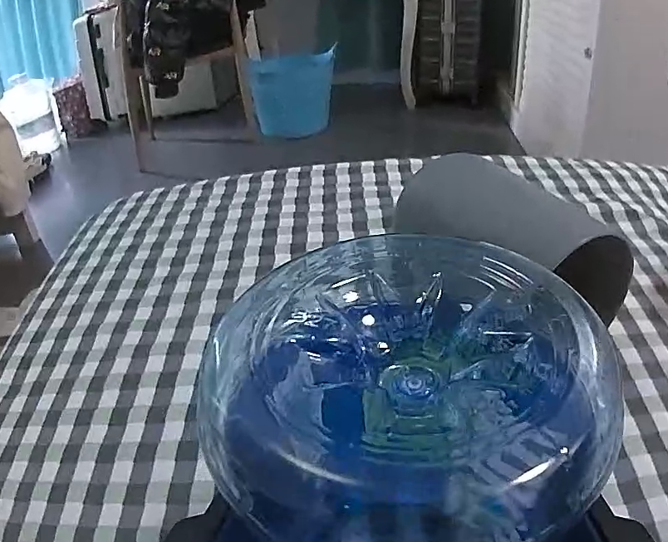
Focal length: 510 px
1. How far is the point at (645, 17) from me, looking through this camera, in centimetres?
About 89.9 cm.
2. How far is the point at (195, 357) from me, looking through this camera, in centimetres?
About 23.6 cm.
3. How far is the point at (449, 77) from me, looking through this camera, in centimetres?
About 215.6 cm.
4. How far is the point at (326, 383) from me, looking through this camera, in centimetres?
About 8.3 cm.
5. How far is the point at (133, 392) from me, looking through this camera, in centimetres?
About 22.0 cm.
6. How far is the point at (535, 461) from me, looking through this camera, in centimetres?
About 6.8 cm.
